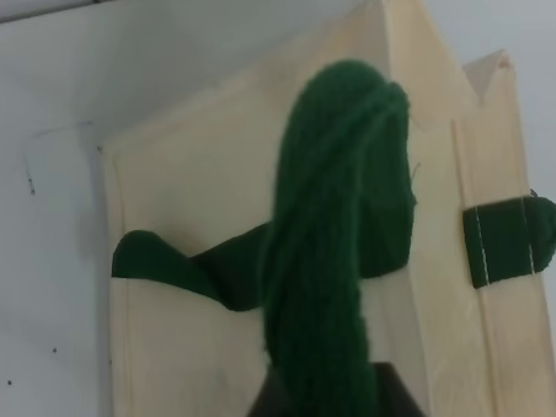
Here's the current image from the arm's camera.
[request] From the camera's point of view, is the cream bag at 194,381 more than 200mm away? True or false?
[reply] True.
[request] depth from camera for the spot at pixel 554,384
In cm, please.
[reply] 42.3
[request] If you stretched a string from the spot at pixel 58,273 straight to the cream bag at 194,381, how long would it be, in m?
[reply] 0.109
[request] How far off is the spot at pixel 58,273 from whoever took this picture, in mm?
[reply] 465
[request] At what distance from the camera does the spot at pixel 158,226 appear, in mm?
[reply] 457
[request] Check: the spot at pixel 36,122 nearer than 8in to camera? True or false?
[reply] False.
